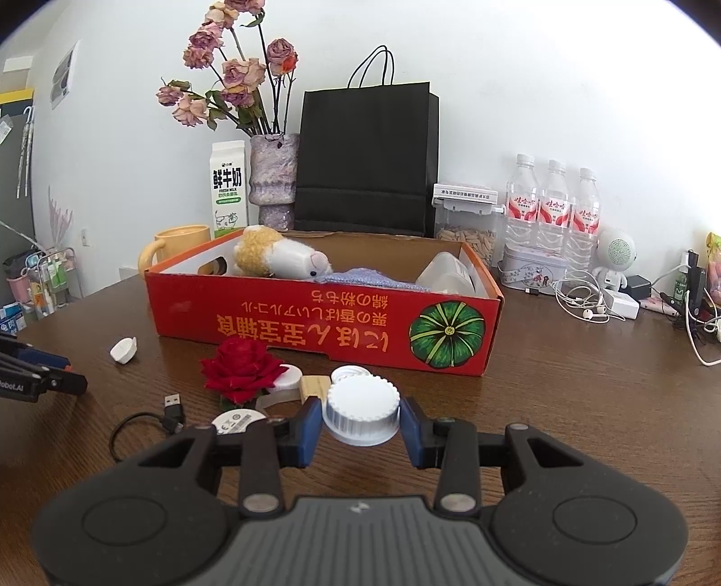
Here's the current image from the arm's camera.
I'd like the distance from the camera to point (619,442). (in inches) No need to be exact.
I'd say 7in.
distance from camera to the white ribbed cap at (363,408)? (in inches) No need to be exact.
About 5in from the camera.
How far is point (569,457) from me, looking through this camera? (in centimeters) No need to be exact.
Approximately 7cm.
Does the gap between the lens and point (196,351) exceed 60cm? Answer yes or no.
No.
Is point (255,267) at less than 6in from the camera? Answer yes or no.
No.
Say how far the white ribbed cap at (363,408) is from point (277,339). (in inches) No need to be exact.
Just about 6in.
